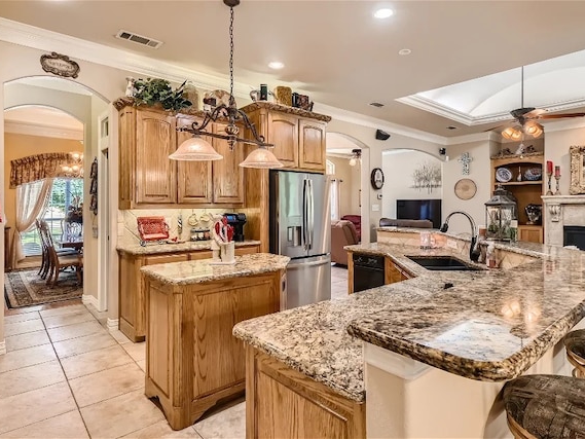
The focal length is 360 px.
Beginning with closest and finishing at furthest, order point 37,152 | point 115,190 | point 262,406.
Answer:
point 262,406, point 115,190, point 37,152

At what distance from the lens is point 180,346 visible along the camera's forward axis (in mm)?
2073

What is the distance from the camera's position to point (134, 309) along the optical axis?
3.46 metres

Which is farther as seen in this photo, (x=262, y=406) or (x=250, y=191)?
(x=250, y=191)

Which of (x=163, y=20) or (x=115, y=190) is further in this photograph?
(x=115, y=190)

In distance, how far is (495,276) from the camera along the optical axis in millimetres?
1331

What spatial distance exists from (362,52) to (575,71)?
4.15 metres

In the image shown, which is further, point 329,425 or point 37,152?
point 37,152

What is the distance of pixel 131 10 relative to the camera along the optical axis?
2853 mm

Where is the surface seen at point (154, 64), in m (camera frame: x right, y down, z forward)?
(-1.47, -1.66, 3.85)

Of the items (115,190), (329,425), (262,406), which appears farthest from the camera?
(115,190)

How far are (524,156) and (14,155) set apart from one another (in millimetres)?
10012

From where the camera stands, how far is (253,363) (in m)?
1.28

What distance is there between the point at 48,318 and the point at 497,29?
18.2 feet

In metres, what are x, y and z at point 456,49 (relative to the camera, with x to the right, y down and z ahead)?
(1.64, -1.69, 3.53)

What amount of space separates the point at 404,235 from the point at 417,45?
1.88 meters

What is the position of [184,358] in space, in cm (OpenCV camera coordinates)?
(-63, 81, 209)

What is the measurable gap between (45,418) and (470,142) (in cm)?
821

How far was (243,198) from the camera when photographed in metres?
4.44

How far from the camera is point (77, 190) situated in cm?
828

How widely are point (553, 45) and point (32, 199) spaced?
913 cm

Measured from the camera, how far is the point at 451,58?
3720mm

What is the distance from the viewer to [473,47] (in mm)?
3493
